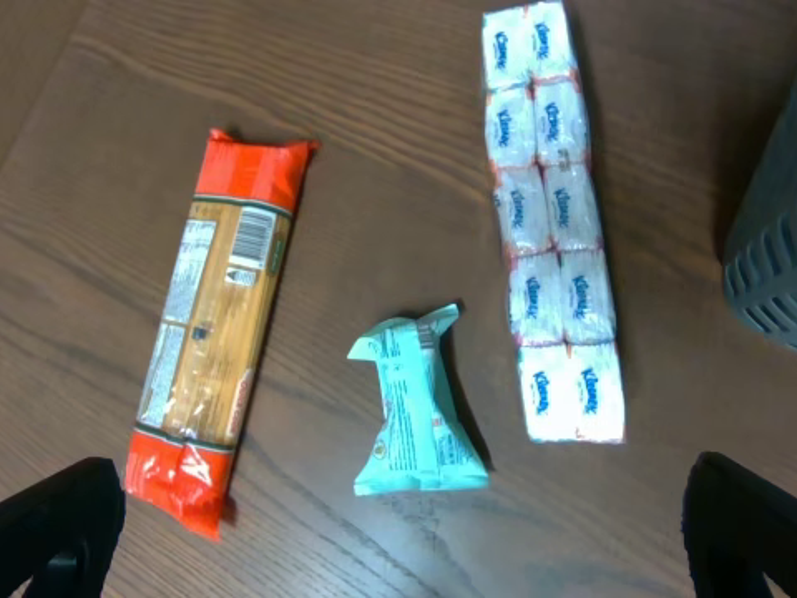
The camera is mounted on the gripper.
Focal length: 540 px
**If you reflected this image in a mirror held along its side edge, would the reflection show the teal packet at (x=422, y=459) to the right or left of the orange pasta packet at (x=234, y=241)?**
Left

**Scanning the image right to left, which of the teal packet at (x=422, y=459) or the orange pasta packet at (x=234, y=241) would the arm reach last?**
The orange pasta packet

**Scanning this photo from top to bottom, which of the teal packet at (x=422, y=459) or the orange pasta packet at (x=234, y=241) do you reach last?**
The teal packet

